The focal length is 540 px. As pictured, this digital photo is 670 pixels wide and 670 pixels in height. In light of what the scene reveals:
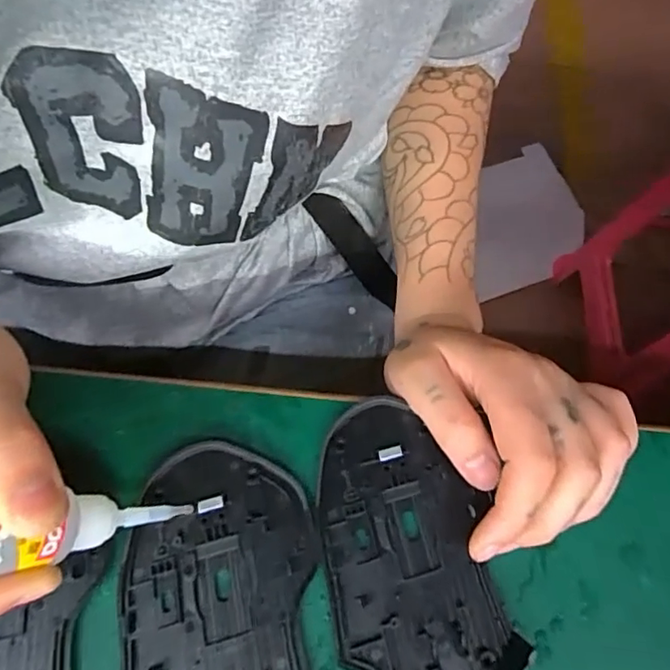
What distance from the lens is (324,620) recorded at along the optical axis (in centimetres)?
22.9

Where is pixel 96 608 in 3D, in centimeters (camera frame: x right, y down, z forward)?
(-8.9, 10.1, 23.4)

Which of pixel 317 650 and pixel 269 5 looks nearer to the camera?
pixel 269 5

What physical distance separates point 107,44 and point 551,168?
121.8 centimetres

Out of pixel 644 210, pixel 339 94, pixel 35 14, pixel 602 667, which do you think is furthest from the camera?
pixel 644 210

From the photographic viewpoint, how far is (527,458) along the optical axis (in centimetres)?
21.0

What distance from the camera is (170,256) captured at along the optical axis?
0.835ft

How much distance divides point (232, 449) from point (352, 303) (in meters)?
0.192

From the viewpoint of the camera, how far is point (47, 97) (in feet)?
0.613

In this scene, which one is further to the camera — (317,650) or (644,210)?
(644,210)

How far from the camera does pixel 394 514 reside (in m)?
0.241

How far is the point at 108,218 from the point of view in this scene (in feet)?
0.818

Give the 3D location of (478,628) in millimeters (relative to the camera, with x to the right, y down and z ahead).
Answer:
(57, 111, 226)

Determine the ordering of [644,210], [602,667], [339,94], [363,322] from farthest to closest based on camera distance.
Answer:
[644,210]
[363,322]
[602,667]
[339,94]

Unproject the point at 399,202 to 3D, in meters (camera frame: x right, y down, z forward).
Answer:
(0.041, -0.084, 0.330)

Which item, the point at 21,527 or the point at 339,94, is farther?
the point at 339,94

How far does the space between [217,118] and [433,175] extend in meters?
0.163

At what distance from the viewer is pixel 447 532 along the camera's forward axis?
9.36 inches

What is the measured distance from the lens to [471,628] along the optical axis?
0.226m

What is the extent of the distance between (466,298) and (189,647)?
202mm

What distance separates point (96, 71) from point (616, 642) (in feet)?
0.946

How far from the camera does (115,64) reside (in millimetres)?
185

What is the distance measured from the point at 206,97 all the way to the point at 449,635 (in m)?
0.221
